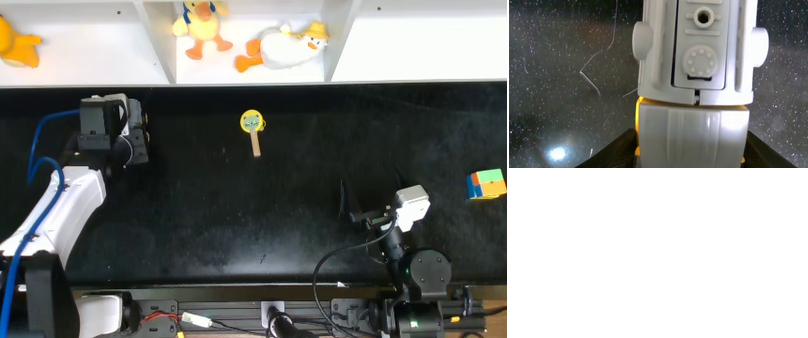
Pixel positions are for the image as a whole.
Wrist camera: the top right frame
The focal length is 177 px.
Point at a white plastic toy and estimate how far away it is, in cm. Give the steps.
Pixel: (695, 71)
Edge pixels: (638, 84), (751, 84)
Size in pixels = 751 - 638 = 113 px
Real size ≈ 4.7 cm
Distance from the camera = focal length * real size / size in pixels = 177 * 4.7 / 113 = 7.4 cm
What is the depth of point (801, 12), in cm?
12.8
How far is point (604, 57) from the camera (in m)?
0.130
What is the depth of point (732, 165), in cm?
7.2
